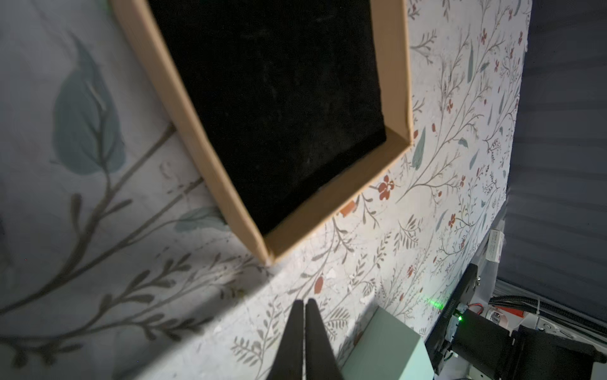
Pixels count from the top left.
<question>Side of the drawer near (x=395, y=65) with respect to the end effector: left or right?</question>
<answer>Pretty sure it's right.</answer>
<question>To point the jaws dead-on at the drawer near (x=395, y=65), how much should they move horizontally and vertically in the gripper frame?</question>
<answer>The gripper should go 1.5 inches to the right and 3.6 inches up.</answer>
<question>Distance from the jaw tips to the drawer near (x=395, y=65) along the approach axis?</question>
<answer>Roughly 1.6 inches ahead of the tips.</answer>
